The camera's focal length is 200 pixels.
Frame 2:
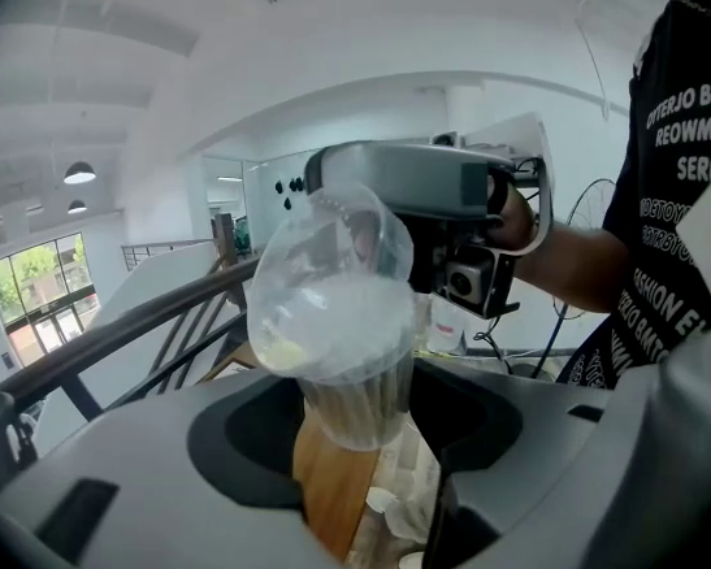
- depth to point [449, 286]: 0.5 ft.
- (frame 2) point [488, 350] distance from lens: 4.9 ft.
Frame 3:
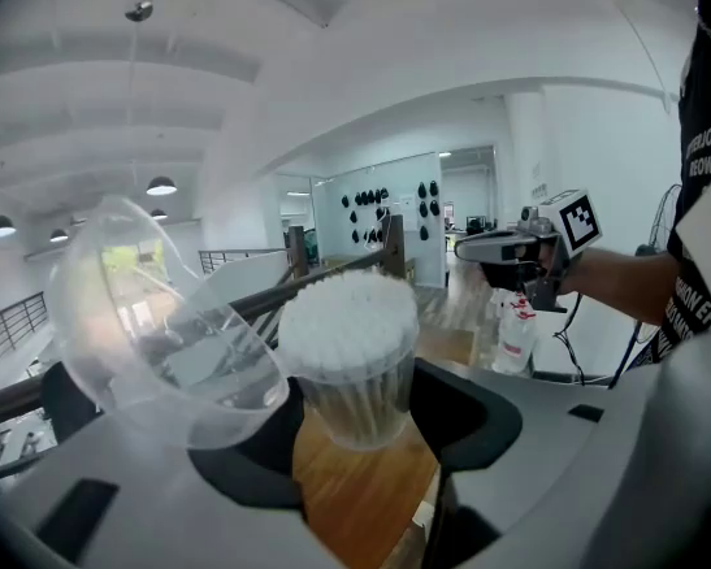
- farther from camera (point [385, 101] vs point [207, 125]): Point [207, 125].
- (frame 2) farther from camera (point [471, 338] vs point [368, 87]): Point [471, 338].
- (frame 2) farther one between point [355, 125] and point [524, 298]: Point [355, 125].
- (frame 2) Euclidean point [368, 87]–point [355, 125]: 6.7 ft.
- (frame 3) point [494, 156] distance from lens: 7.4 ft.
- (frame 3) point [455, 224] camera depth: 20.6 ft.
